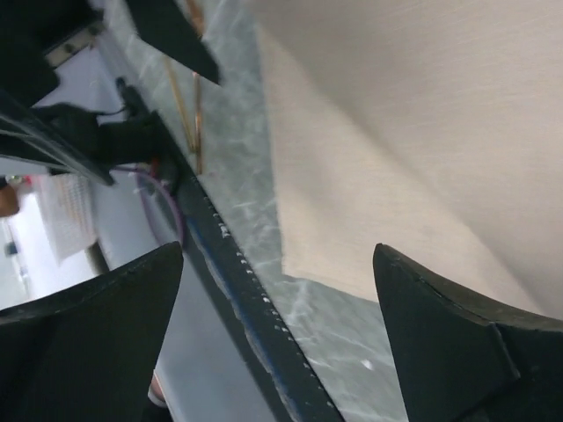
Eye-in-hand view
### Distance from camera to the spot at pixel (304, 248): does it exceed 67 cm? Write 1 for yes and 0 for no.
0

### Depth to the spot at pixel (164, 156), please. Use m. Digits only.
0.499

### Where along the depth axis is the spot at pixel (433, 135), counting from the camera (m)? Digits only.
0.210

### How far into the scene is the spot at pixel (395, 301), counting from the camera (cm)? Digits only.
11.5

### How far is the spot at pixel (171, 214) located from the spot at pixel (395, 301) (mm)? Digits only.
464

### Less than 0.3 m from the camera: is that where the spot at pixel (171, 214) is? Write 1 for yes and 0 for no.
0

